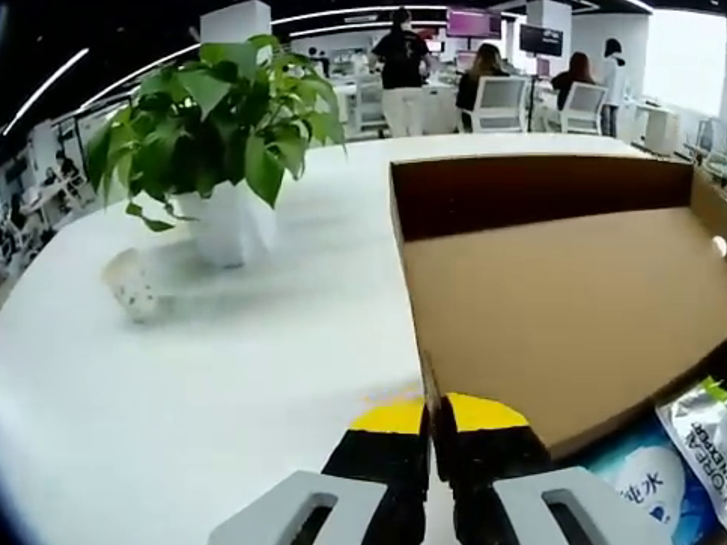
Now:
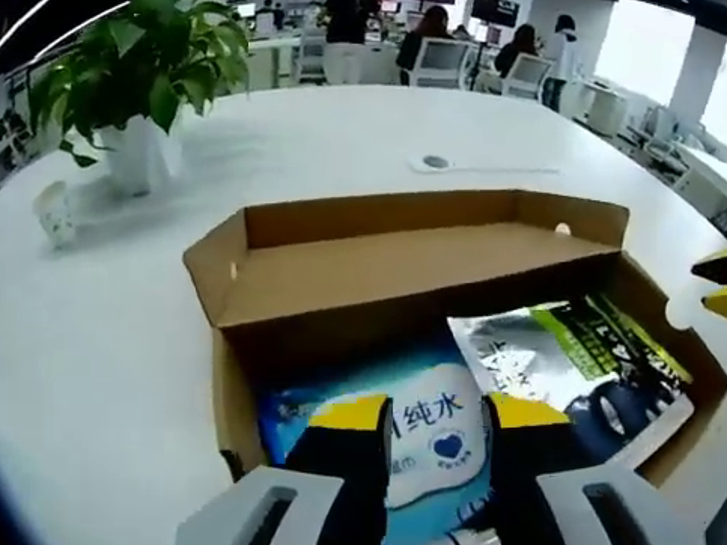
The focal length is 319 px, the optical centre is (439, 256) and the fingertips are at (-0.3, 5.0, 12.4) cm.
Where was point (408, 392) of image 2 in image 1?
[621, 478]
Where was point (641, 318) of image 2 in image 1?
out of view
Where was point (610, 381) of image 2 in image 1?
out of view
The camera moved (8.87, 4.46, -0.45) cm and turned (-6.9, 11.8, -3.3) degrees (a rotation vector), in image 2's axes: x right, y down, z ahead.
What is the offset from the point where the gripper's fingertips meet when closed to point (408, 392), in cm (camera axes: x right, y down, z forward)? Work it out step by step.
In image 1: (621, 478)
Lens distortion: too large to triangulate
Depth by eye ≈ 17.2 cm
Right of the camera ≈ -1.8 cm
Down from the camera ≈ 7.9 cm
From the fingertips = (right, down, depth) − fingertips = (-1.8, 7.9, 17.2) − (-0.3, 5.0, 12.4) = (-1.5, 2.9, 4.8) cm
Would closing now pinch that exact spot? no
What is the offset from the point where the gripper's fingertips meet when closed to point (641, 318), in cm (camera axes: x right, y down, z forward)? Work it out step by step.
In image 1: out of view, so can't triangulate
Depth by eye ≈ 21.7 cm
Right of the camera ≈ 16.4 cm
Down from the camera ≈ 5.0 cm
From the fingertips = (right, down, depth) − fingertips = (16.4, 5.0, 21.7) − (-0.3, 5.0, 12.4) = (16.7, 0.0, 9.3) cm
Would closing now pinch that exact spot? no
